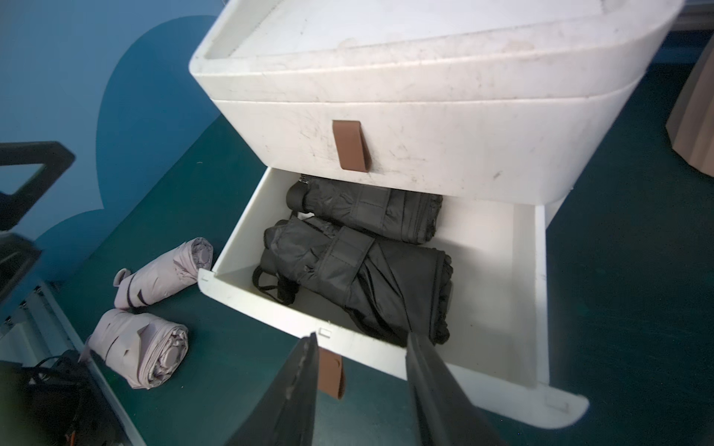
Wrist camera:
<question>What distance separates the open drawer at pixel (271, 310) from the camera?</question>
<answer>About 7.2in.</answer>
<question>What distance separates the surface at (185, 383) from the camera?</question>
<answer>About 12.9in.</answer>
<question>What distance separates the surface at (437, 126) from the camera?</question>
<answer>About 5.5in.</answer>
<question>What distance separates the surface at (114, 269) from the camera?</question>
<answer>About 19.1in.</answer>
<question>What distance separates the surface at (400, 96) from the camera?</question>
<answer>About 5.2in.</answer>
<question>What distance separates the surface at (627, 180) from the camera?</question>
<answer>About 11.8in.</answer>
